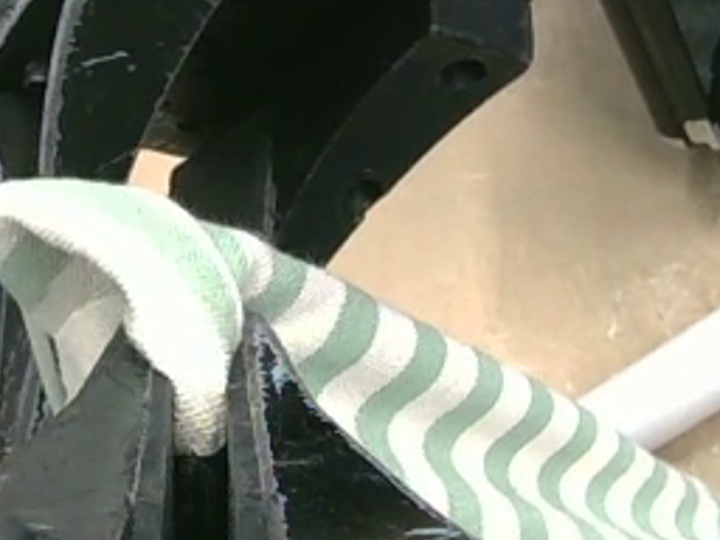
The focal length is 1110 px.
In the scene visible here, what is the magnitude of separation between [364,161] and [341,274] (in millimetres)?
340

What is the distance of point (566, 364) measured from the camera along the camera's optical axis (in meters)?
0.505

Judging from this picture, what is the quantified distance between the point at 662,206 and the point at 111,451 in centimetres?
47.9

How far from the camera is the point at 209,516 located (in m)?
0.100

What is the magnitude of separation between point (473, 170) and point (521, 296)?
75 mm

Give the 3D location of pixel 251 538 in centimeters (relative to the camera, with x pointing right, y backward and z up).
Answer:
(-0.8, -7.8, -1.9)

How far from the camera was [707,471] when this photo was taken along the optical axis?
47.6 centimetres

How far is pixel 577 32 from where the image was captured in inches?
23.77

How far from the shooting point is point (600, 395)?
0.466m

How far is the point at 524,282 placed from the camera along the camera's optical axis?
1.734 feet

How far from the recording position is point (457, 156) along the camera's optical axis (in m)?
0.568

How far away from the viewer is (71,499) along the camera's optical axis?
0.277 ft

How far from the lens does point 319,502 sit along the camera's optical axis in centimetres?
8.6

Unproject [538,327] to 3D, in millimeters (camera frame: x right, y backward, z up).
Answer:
(79, -516, -25)

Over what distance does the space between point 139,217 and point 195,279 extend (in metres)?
0.013

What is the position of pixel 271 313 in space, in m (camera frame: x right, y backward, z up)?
(-0.013, -0.158, -0.006)

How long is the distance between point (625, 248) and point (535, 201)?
1.88 inches

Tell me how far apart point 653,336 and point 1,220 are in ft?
1.344
